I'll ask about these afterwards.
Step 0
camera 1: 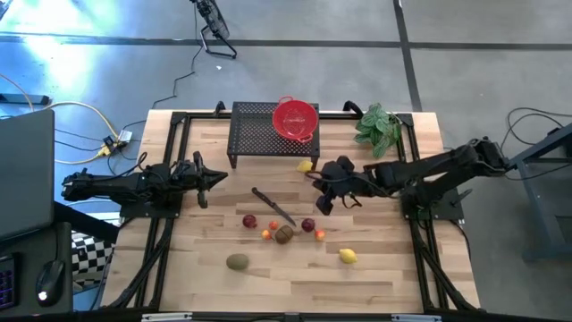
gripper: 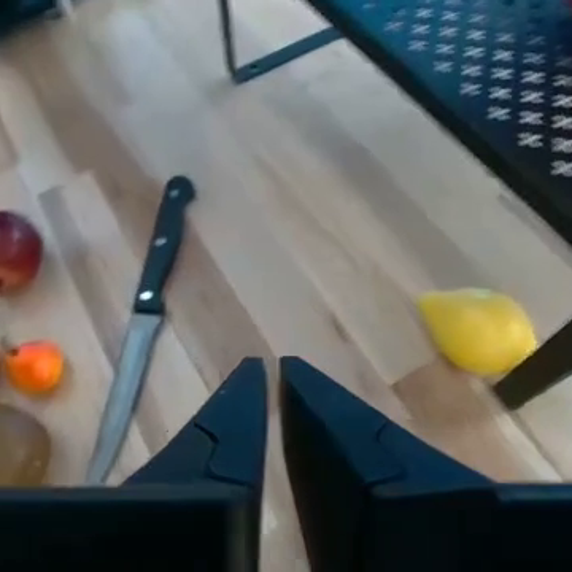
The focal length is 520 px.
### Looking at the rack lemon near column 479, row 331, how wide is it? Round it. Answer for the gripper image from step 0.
around 0.05 m

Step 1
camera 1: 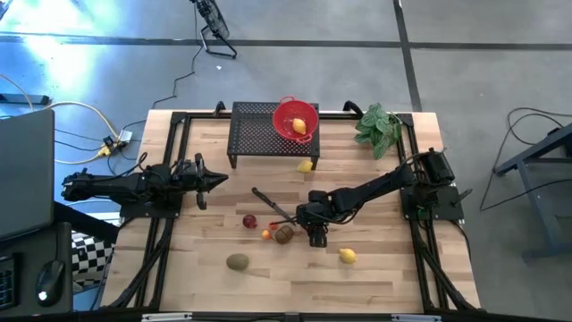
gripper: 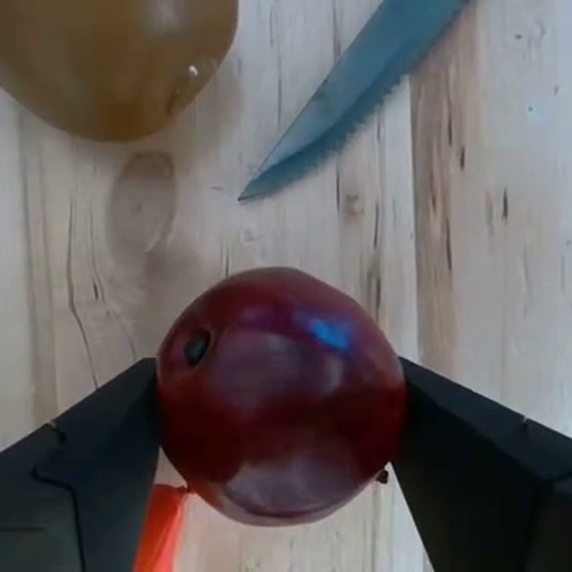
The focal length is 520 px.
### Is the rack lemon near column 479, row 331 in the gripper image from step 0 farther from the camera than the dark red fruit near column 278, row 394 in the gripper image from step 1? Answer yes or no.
yes

